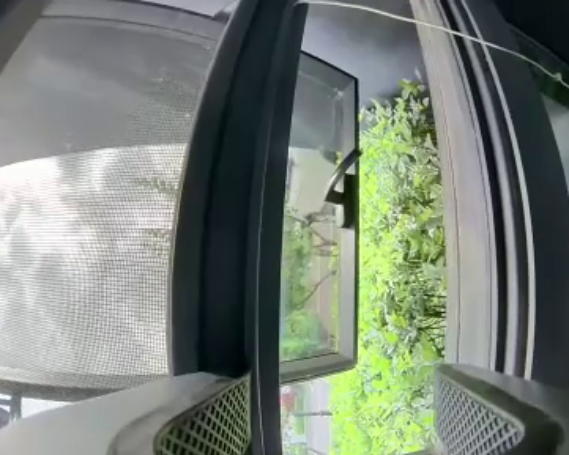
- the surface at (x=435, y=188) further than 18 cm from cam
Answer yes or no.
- Yes.
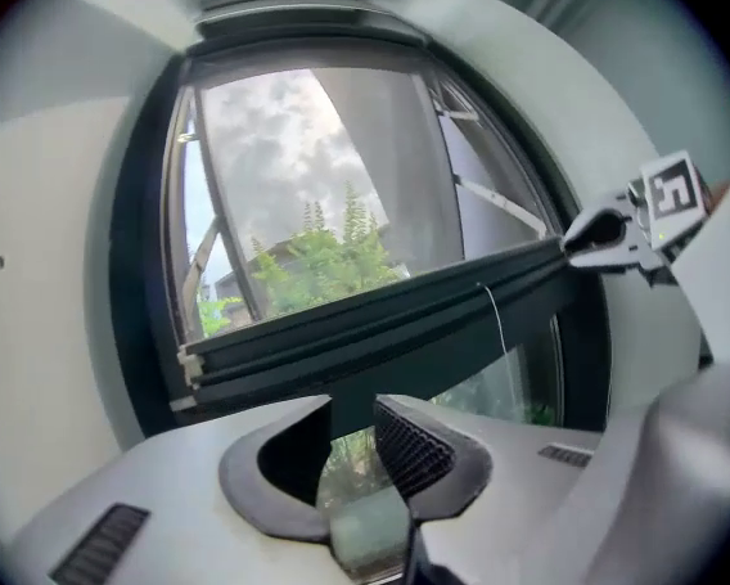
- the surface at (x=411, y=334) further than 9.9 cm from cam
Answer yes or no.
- Yes.
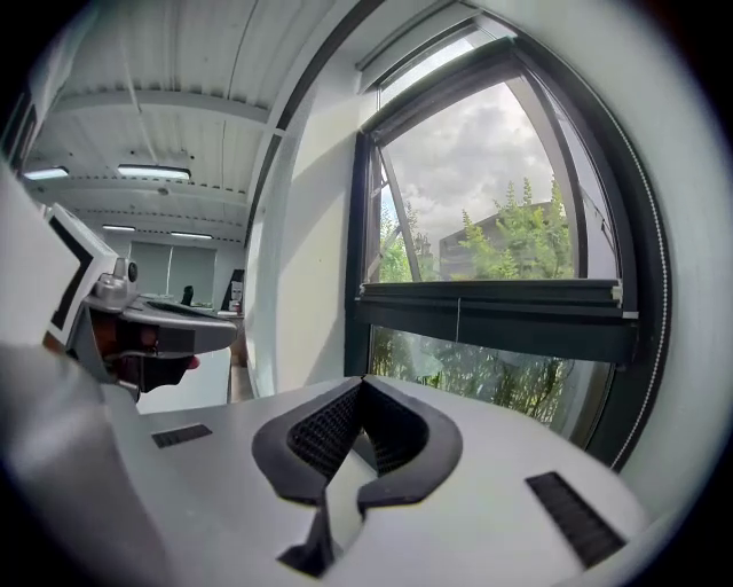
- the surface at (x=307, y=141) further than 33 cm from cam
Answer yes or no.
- Yes.
